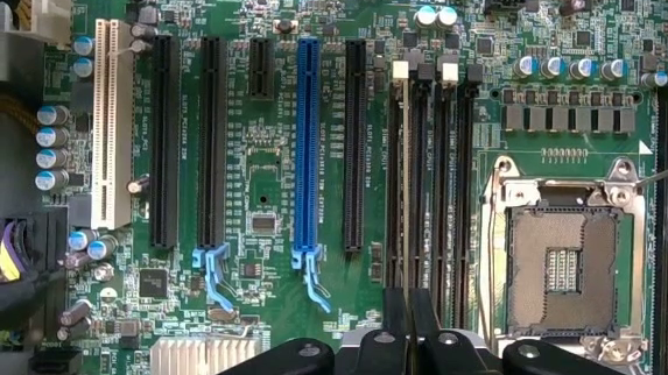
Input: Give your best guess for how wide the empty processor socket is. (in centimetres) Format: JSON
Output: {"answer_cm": 5.0}
